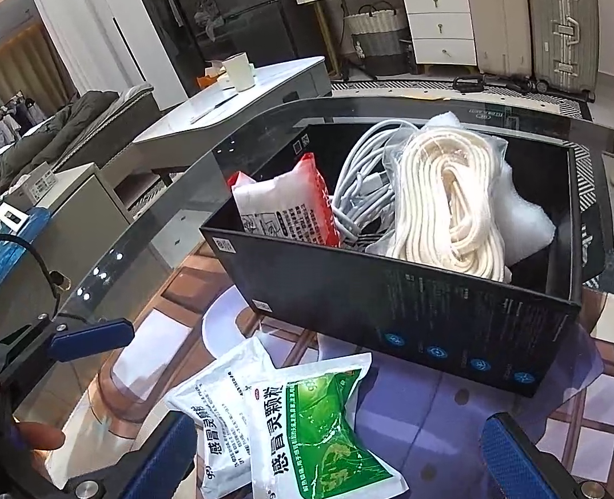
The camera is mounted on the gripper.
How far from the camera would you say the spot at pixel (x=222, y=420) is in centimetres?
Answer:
15.1 cm
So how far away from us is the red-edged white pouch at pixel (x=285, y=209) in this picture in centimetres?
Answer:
16.1 cm
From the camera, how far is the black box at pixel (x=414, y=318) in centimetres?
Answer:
13.8 cm
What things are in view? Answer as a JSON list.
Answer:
["open box", "coiled cream rope", "white cable", "red and white packet", "green and white sachet", "glass table", "suitcase", "white drawers", "basket"]
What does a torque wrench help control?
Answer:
How tightly a bolt is turned
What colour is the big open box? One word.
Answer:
Black
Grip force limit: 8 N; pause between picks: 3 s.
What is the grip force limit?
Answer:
8 N
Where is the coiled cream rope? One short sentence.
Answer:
The coiled cream rope is in the open box.
